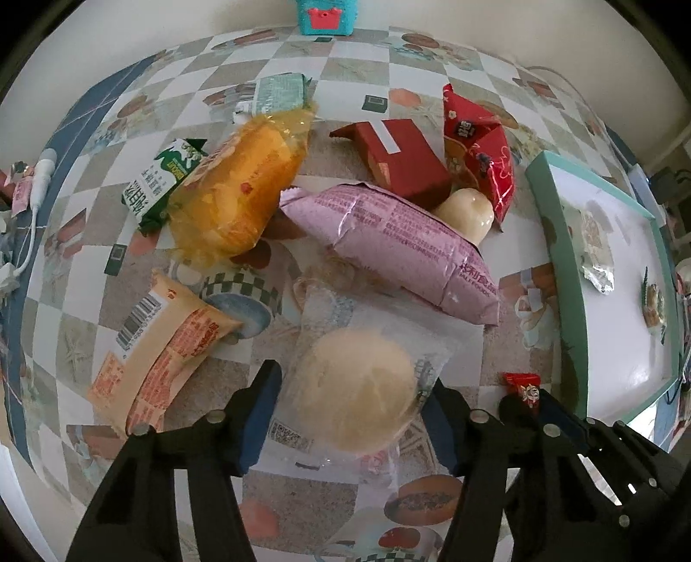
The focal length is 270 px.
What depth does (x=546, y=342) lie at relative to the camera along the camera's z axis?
0.145 meters

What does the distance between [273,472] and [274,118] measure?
0.199m

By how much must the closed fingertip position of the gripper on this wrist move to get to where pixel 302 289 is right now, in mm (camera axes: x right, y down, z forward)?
(-23, -39, 15)

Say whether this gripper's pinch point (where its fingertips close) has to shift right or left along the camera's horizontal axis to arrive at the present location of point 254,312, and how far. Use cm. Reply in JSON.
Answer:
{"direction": "left", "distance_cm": 5.0}

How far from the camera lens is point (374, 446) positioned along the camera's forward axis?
0.093m

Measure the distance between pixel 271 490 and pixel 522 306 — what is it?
0.195 meters

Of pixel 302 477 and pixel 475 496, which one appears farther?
pixel 302 477

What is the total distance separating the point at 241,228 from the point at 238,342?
0.208 ft

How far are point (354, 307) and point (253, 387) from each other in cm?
5.3

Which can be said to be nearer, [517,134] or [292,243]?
[292,243]

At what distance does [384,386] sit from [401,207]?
2.85 inches

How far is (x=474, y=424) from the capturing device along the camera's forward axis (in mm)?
70

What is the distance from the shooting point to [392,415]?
0.307 feet

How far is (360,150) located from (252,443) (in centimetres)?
17.5

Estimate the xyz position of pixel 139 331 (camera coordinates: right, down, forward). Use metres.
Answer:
(-0.101, 0.017, 0.101)

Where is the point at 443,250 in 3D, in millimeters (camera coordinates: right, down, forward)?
(39, -19, 99)

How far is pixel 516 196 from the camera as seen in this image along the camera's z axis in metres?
0.170

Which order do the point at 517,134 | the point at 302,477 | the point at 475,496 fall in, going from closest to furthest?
the point at 475,496 → the point at 302,477 → the point at 517,134

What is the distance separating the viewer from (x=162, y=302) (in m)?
0.112

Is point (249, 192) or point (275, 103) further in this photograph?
point (275, 103)

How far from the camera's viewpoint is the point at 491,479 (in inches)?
1.86

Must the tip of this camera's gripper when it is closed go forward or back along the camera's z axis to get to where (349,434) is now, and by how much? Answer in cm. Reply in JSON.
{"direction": "back", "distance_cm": 3.7}

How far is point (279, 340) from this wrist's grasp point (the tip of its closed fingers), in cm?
3.8

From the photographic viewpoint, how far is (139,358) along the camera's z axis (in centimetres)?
9.7

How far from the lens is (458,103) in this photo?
0.121m

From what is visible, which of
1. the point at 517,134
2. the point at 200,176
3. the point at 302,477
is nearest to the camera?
the point at 200,176

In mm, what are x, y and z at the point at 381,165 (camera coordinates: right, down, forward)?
(22, -76, 139)
